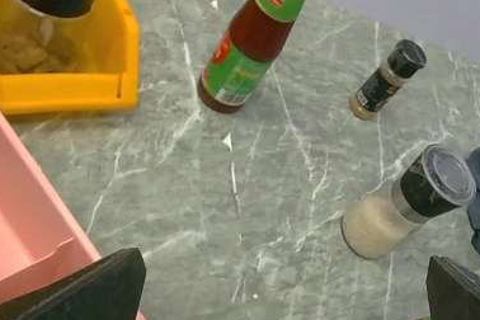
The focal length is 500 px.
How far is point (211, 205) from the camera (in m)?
0.454
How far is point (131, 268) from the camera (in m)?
0.141
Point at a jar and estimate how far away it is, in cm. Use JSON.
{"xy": [437, 183], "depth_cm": 42.4}
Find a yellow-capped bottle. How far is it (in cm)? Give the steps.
Position in the image: (253, 40)
Edge pixels: (240, 7), (287, 35)
Size in pixels = √((287 - 240)² + (35 - 7)²) = 55 px
True size ≈ 4.7 cm
Distance from the camera = focal length × true size / size in pixels = 500 × 4.7 / 55 = 42.7 cm
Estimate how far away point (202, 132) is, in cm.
48.6
